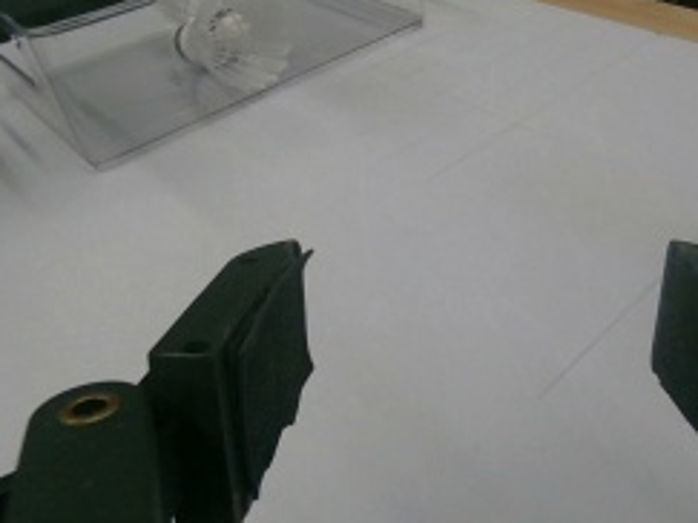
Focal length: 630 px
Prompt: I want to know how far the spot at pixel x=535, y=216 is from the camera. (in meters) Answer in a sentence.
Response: Seen from the camera, the spot at pixel x=535, y=216 lies at a depth of 0.272 m.

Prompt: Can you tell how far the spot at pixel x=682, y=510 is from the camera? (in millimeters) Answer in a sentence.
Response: The range from the camera to the spot at pixel x=682, y=510 is 166 mm.

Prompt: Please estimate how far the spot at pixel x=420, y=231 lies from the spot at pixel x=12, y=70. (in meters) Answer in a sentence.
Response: The segment joining the spot at pixel x=420, y=231 and the spot at pixel x=12, y=70 has a length of 0.258 m.

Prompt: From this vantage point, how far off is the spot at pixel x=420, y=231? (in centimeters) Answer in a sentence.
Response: In camera coordinates, the spot at pixel x=420, y=231 has a depth of 27.7 cm.

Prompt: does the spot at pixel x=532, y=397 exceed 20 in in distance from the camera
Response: No

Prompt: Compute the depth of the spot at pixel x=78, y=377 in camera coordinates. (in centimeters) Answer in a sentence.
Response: From the viewpoint of this photo, the spot at pixel x=78, y=377 is 24.5 cm away.

